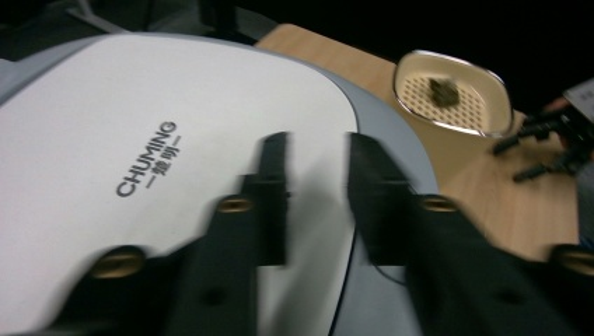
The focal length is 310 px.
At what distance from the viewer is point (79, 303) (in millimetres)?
52

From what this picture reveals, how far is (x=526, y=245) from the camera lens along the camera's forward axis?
1.297ft

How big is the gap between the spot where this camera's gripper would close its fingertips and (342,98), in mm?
56

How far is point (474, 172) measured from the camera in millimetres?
462

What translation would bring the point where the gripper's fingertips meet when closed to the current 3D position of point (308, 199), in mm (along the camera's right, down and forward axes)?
(-6, 10, 0)

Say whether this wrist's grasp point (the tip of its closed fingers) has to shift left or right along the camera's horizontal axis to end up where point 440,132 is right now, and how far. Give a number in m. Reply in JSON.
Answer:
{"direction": "right", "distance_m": 0.149}

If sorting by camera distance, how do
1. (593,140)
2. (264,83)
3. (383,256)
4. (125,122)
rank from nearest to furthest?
(383,256) → (125,122) → (264,83) → (593,140)

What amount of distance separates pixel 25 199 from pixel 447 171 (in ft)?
1.332

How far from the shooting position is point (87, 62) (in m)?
0.143

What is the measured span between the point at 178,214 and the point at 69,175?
0.149 ft

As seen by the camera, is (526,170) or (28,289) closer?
(28,289)

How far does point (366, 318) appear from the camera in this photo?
3.56 inches

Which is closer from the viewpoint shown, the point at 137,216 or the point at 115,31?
the point at 137,216

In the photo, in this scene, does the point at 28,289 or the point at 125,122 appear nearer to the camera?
the point at 28,289

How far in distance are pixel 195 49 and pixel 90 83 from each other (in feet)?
0.175

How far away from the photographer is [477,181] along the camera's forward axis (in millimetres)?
453

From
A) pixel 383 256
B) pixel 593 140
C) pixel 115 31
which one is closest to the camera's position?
pixel 383 256

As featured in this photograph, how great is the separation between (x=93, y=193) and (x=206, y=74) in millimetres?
76

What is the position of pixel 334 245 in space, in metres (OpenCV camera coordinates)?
(0.013, 0.027, 0.108)

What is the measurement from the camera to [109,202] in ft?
0.346

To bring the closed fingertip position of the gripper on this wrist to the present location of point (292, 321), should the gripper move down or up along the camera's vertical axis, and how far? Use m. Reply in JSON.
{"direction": "down", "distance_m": 0.044}

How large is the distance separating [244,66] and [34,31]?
215.0 centimetres

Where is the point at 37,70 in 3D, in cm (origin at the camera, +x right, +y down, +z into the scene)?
(-10.7, -4.0, 12.4)

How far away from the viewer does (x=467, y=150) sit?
0.350 m

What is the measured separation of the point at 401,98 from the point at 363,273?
31.4 cm

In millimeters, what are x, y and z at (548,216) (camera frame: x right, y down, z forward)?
(356, 68, 427)

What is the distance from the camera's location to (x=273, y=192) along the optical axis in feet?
0.254
